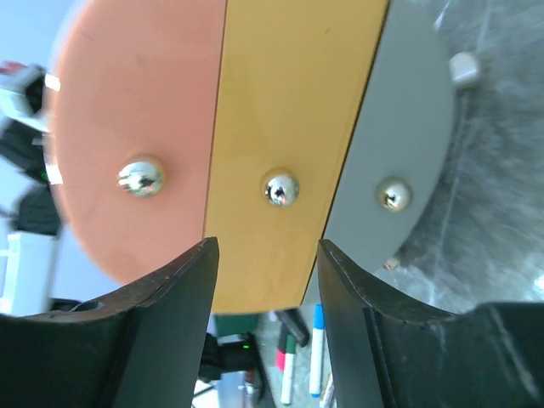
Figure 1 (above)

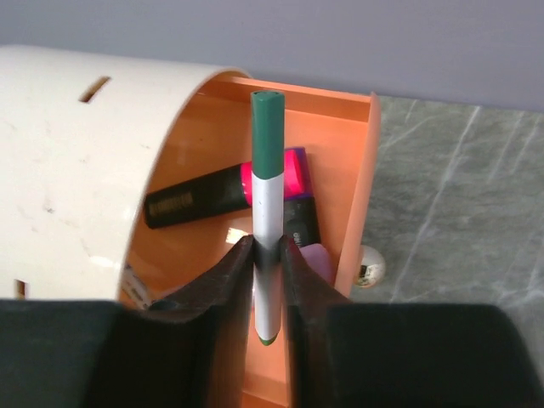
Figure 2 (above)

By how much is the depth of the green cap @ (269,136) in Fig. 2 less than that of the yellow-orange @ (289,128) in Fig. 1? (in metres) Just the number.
0.069
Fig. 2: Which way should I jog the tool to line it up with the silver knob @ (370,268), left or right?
right
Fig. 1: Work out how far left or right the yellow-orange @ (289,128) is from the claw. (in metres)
0.011 right
